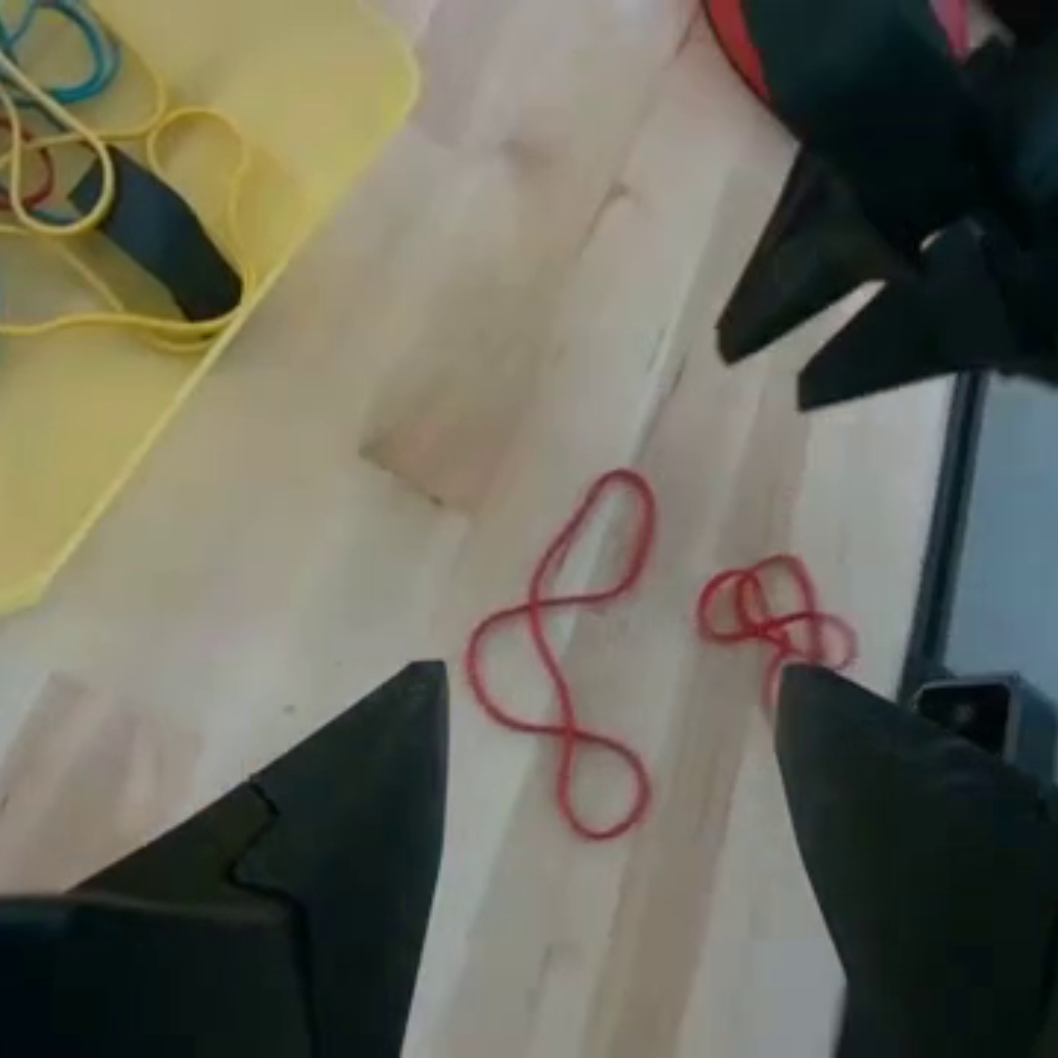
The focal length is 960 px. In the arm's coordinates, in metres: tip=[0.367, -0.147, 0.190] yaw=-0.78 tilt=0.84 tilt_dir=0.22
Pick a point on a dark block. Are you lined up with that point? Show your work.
Dark block: pixel (171, 251)
Spot straight below the gripper: (220, 795)
Offset right in the image ≈ -0.035 m
Offset up in the image ≈ 0.147 m
Image right, in the arm's axes = (cos(yaw), sin(yaw)) = (cos(-0.78), sin(-0.78)) = (0.711, -0.703)
Image up, in the arm's axes = (-sin(yaw), cos(yaw)) = (0.703, 0.711)
Move = offset right × image right + offset up × image up = -0.035 × (0.711, -0.703) + 0.147 × (0.703, 0.711) = (0.078, 0.129) m
Goal = tip + move = (0.367, -0.147) + (0.078, 0.129) = (0.445, -0.018) m
Length of the move = √(0.078² + 0.129²) = 0.151 m
Lined up (within 0.02 m)? 0.151 ≥ 0.02, so no
